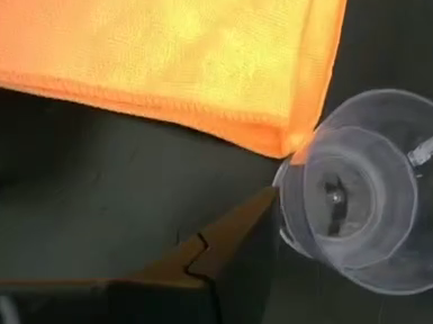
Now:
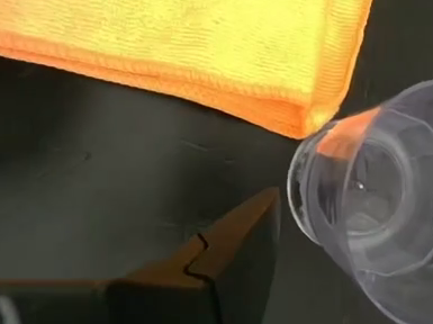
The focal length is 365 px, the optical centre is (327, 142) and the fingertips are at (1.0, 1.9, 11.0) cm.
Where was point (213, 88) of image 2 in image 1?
[206, 116]
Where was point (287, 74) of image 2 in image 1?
[267, 103]
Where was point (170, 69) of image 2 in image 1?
[170, 101]
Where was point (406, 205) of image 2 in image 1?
[377, 212]
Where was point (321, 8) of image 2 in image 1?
[295, 51]
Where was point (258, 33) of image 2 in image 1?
[243, 71]
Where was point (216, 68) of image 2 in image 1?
[208, 99]
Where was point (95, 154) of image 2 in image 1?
[105, 174]
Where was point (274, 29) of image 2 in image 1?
[257, 68]
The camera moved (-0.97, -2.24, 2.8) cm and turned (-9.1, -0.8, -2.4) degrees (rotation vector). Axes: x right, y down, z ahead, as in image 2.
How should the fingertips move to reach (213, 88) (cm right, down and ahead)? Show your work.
Same point in image 1: (206, 116)
Lens distortion: small
With the camera's turn undone = (206, 116) rotated by (9.1, 0.8, 2.4) degrees = (211, 52)
Shift in y = 52 - 88 = -36 px
Pixels from centre = 52 - 142 = -90 px
Depth = (focal length · move down - pixels from centre · move ahead) / shift = (365 · (-2.24) - (-90) · 2.8) / (-36) = (-817.6 - (-252)) / (-36) = -565.6 / (-36) = 15.7 cm
Right of the camera = (x - centre x) · depth / focal length = (213 - 327) · 15.7 / 365 = -4.9 cm
Down from the camera = (y - centre y) · depth / focal length = (88 - 142) · 15.7 / 365 = -2.3 cm
From the fingertips = (right, down, depth) - fingertips = (-4.9, -2.3, 15.7) - (1.0, 1.9, 11.0) = (-5.9, -4.2, 4.7) cm
Is that point where the fingertips would close? no
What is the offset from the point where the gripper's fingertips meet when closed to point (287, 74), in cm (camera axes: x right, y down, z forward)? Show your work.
Same point in image 1: (267, 103)
Lens distortion: small
With the camera's turn undone = (267, 103) rotated by (9.1, 0.8, 2.4) degrees = (273, 41)
Shift in y = 41 - 74 = -33 px
Pixels from centre = 41 - 142 = -101 px
Depth = (focal length · move down - pixels from centre · move ahead) / shift = (365 · (-2.24) - (-101) · 2.8) / (-33) = (-817.6 - (-282.8)) / (-33) = -534.8 / (-33) = 16.2 cm
Right of the camera = (x - centre x) · depth / focal length = (287 - 327) · 16.2 / 365 = -1.8 cm
Down from the camera = (y - centre y) · depth / focal length = (74 - 142) · 16.2 / 365 = -3.0 cm
From the fingertips = (right, down, depth) - fingertips = (-1.8, -3.0, 16.2) - (1.0, 1.9, 11.0) = (-2.8, -4.9, 5.2) cm
Is that point where the fingertips would close? no
